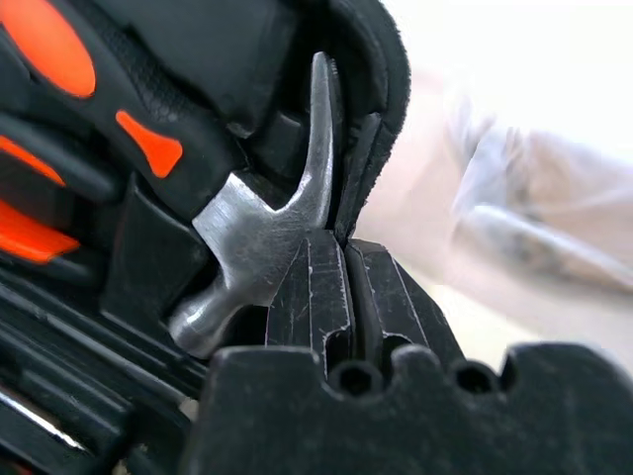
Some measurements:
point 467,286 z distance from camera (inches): 9.7
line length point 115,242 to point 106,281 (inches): 0.8
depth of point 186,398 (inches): 5.6
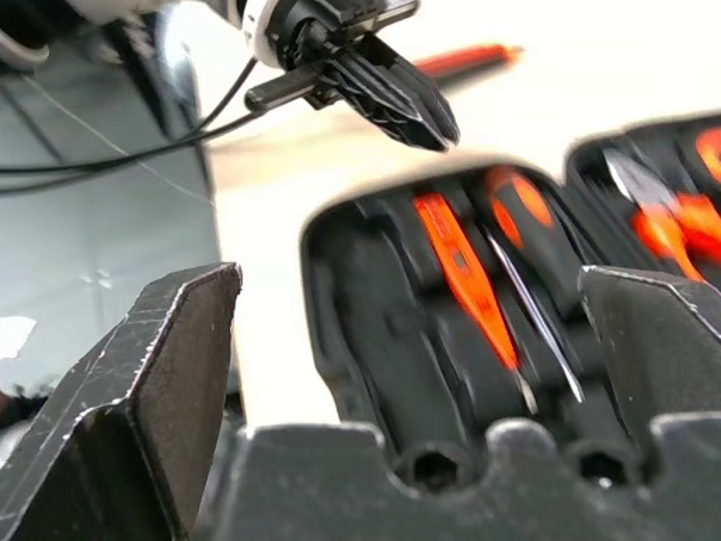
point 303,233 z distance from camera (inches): 10.9
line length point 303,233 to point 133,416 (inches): 8.7
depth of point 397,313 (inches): 10.6
